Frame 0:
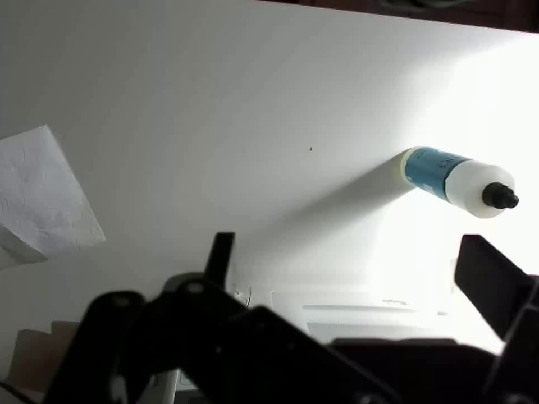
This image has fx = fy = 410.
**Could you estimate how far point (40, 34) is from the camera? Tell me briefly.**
Somewhere near 0.514 m.

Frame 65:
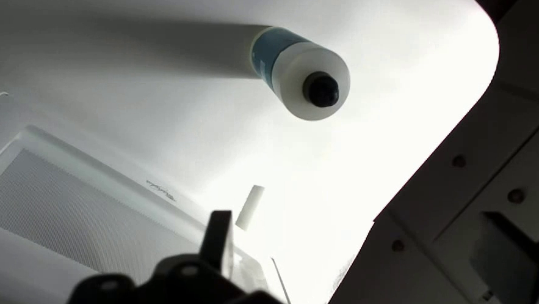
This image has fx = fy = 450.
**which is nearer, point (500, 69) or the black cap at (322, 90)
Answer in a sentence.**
The black cap at (322, 90) is closest.

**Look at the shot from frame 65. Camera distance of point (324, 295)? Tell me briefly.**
Maybe 0.681 m.

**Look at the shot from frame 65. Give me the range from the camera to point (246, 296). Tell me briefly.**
0.095 m.

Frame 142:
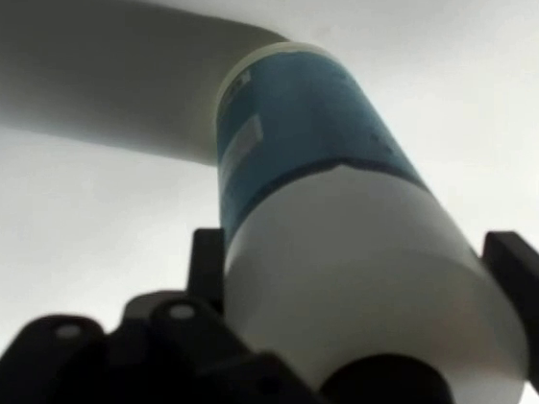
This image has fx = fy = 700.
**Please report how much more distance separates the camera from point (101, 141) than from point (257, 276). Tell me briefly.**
0.152 m more distance.

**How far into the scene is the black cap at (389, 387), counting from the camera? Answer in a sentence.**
The black cap at (389, 387) sits about 0.128 m away.

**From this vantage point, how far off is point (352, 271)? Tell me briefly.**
Depth: 0.135 m.

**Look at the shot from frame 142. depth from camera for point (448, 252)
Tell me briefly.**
Estimated at 0.139 m.

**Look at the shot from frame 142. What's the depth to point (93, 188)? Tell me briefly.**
0.299 m.

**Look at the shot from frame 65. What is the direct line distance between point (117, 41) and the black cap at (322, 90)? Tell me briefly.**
Around 0.262 m, point to point.

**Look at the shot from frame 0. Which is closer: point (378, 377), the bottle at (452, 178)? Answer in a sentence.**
Point (378, 377) sits closer.

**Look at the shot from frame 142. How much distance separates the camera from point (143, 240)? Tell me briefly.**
0.311 m or so.

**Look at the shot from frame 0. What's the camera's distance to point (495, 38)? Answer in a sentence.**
It's roughly 0.584 m from the lens.

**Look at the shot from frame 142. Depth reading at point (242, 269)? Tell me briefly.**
0.145 m from the camera.

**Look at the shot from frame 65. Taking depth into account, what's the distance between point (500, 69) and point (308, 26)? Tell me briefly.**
Straight line: 0.841 m.

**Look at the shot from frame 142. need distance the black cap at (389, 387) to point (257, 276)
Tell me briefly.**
Around 0.033 m, point to point.

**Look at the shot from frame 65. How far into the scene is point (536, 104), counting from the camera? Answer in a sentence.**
The camera is 1.015 m from point (536, 104).

